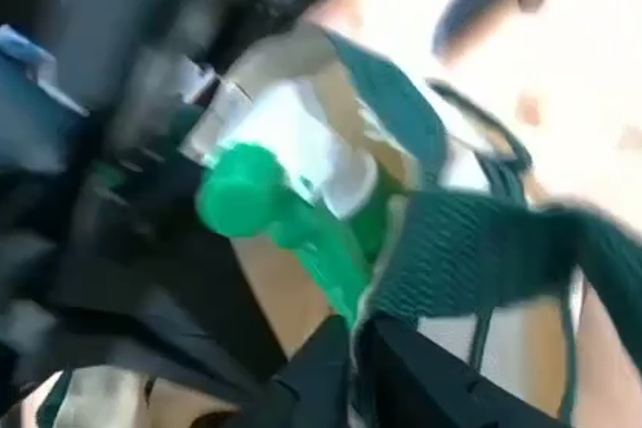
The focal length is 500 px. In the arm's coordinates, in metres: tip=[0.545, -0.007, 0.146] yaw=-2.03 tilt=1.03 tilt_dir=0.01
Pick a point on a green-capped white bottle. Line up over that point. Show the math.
Green-capped white bottle: at (271, 194)
Going straight down, the gripper lands at: (533, 422)
Offset right in the picture: about 0.004 m
Offset up in the picture: about 0.017 m
Picture right, in the arm's axes = (cos(yaw), sin(yaw)) = (cos(-2.03), sin(-2.03)) = (-0.443, -0.896)
Picture up, in the arm's axes = (-sin(yaw), cos(yaw)) = (0.896, -0.443)
Move = offset right * picture right + offset up * picture up = 0.004 * (-0.443, -0.896) + 0.017 * (0.896, -0.443) = (0.013, -0.011) m
Target = tip + move = (0.545, -0.007) + (0.013, -0.011) = (0.558, -0.018) m
Length of the move = sqrt(0.013^2 + (-0.011)^2) = 0.017 m
Lined up already (within 0.02 m)? 0.017 < 0.02, so yes
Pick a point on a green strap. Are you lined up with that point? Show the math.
Green strap: at (504, 247)
Going straight down, the gripper lands at: (533, 422)
Offset right in the picture: about 0.032 m, after correcting for the viewing angle (in raw pixels, the point is left of the landing spot)
Offset up in the picture: about 0.016 m
Picture right, in the arm's axes = (cos(yaw), sin(yaw)) = (cos(-2.03), sin(-2.03)) = (-0.443, -0.896)
Picture up, in the arm's axes = (-sin(yaw), cos(yaw)) = (0.896, -0.443)
Move = offset right * picture right + offset up * picture up = 0.032 * (-0.443, -0.896) + 0.016 * (0.896, -0.443) = (0.000, -0.036) m
Target = tip + move = (0.545, -0.007) + (0.000, -0.036) = (0.545, -0.043) m
Length of the move = sqrt(0.000^2 + (-0.036)^2) = 0.036 m
Lined up (within 0.02 m)? 0.036 >= 0.02, so no
